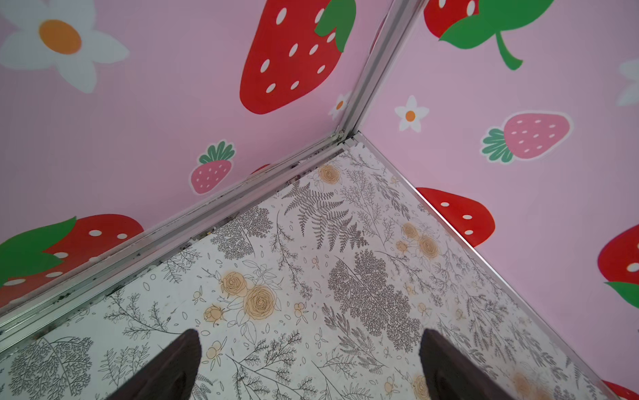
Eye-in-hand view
Input: Report the depth difference of the spot at pixel <380, 116> with respect to the spot at pixel <512, 131>. A rough figure will do. Spell it out.
Output: thirteen centimetres
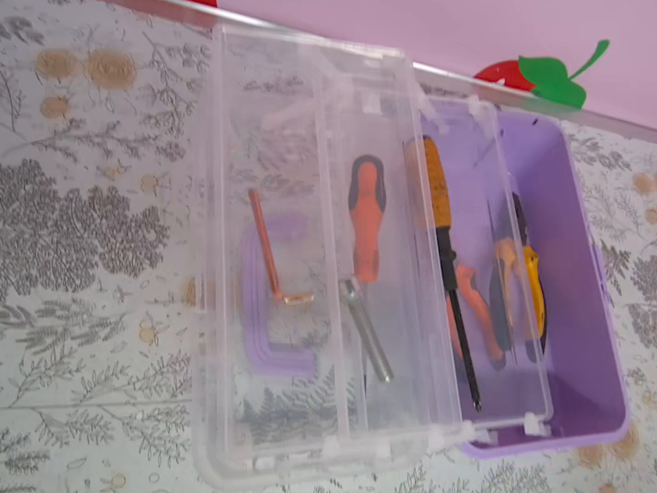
Input: Report the depth difference of the spot at pixel <573, 243> with respect to the spot at pixel <443, 380>. A rough figure will do. Spell it out.
Output: fourteen centimetres
